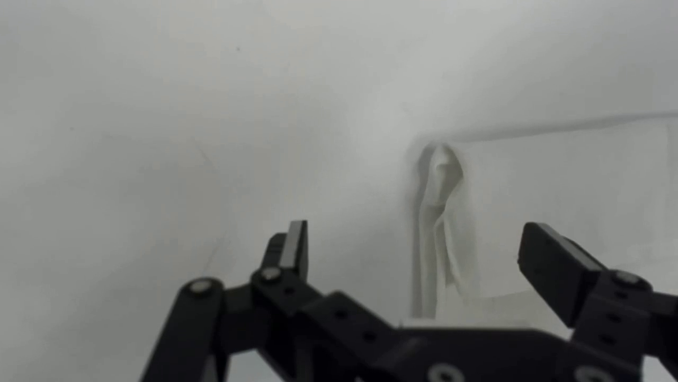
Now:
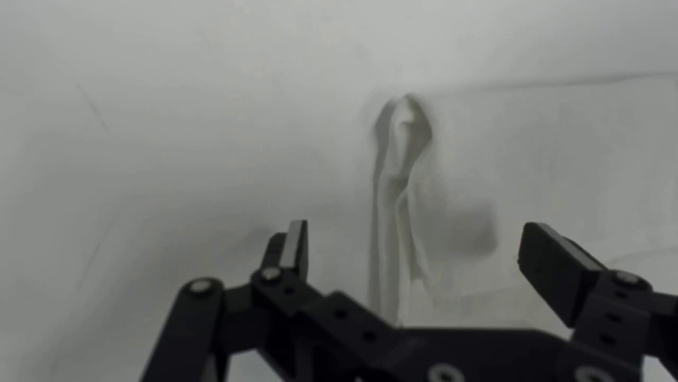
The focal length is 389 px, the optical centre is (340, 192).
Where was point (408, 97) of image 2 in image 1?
[443, 145]
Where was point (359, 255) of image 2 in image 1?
[404, 267]
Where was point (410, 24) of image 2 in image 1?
[445, 81]
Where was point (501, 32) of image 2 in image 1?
[520, 84]
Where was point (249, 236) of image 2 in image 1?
[318, 253]
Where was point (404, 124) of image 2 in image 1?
[441, 166]
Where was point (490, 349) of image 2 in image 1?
on the gripper
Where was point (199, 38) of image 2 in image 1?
[278, 100]
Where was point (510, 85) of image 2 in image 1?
[528, 128]
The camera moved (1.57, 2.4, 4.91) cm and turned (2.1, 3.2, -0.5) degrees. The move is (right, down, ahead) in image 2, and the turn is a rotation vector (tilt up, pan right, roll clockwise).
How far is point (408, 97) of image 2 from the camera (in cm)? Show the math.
Same point in image 1: (443, 145)
Lens distortion: small
Without the rotation = (443, 145) rotated by (-2.1, -3.2, 0.5) degrees = (420, 161)
Parallax in y = 161 - 97 = 64 px
Pixels from centre = 161 - 192 = -31 px
Depth = (focal length * move down - pixels from centre * move ahead) / parallax = (389 * 2.4 - (-31) * 4.91) / 64 = (933.6 - (-152.21)) / 64 = 1085.81 / 64 = 17.0 cm
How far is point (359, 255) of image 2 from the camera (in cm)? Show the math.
Same point in image 1: (404, 267)
Lens distortion: small
Without the rotation = (404, 267) rotated by (-2.1, -3.2, 0.5) degrees = (382, 282)
Parallax in y = 282 - 255 = 27 px
Pixels from centre = 282 - 192 = 90 px
Depth = (focal length * move down - pixels from centre * move ahead) / parallax = (389 * 2.4 - 90 * 4.91) / 27 = (933.6 - 441.9) / 27 = 491.7 / 27 = 18.2 cm
